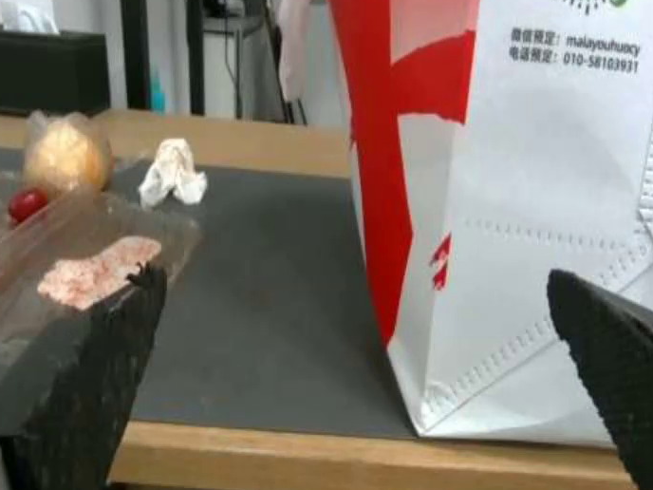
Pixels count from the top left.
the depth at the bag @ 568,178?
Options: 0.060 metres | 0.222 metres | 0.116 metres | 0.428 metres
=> 0.222 metres
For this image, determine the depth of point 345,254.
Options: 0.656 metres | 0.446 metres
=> 0.446 metres
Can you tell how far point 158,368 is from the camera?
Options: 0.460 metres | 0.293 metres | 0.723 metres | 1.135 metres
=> 0.293 metres
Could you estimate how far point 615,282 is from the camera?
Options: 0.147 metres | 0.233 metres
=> 0.233 metres
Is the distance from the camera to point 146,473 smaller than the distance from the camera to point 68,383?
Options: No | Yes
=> No
